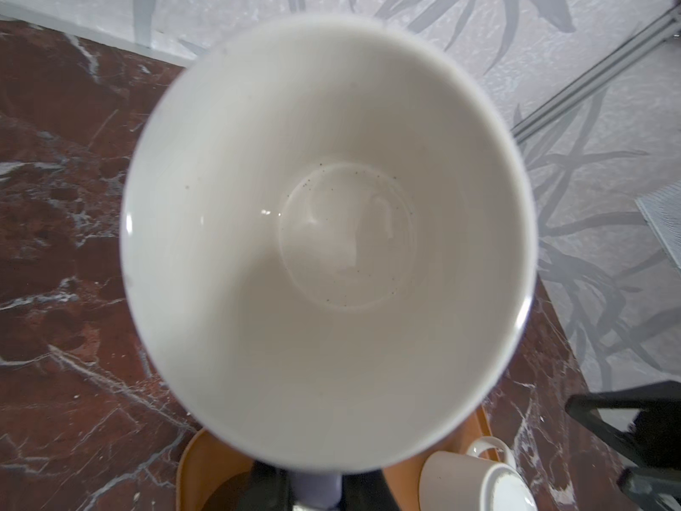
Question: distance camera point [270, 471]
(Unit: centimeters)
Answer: Looks like 6.2 cm.

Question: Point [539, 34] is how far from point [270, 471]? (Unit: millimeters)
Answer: Estimated: 727 mm.

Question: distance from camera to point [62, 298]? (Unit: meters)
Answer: Around 0.220 m.

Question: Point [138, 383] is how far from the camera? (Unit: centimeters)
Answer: Somewhere near 22.8 cm.

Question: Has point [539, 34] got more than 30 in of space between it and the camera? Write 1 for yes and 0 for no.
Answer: 0

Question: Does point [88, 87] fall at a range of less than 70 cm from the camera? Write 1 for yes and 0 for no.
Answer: 1

